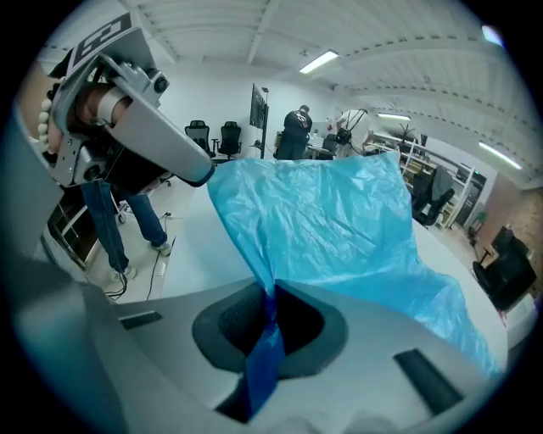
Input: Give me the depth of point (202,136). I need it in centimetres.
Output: about 239.8 cm
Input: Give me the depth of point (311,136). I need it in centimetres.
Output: about 265.0 cm
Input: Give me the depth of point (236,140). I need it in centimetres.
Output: about 289.3 cm
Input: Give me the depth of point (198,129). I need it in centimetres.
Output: about 229.8 cm
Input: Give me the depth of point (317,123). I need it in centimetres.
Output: about 278.6 cm
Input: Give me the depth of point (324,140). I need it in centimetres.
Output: about 289.4 cm
